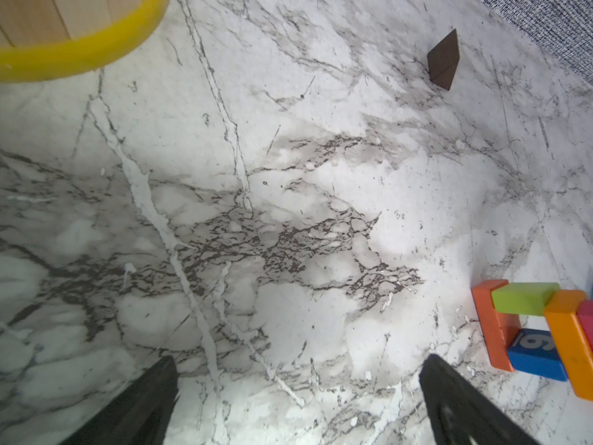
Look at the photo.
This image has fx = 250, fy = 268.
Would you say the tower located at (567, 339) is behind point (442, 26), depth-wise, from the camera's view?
no
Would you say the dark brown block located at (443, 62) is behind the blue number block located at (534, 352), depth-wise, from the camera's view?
yes
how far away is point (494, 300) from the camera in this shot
18.8 centimeters
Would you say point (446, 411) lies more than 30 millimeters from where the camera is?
yes
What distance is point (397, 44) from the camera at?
22.2 centimeters
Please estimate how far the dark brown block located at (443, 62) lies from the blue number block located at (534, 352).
22.9 centimeters
